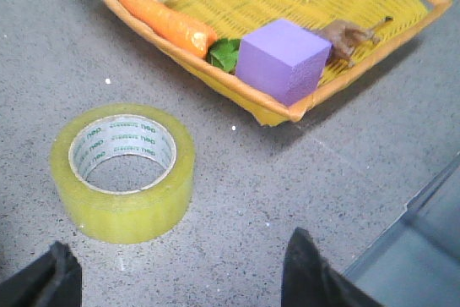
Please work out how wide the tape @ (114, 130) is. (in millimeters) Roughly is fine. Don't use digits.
one hundred four millimetres

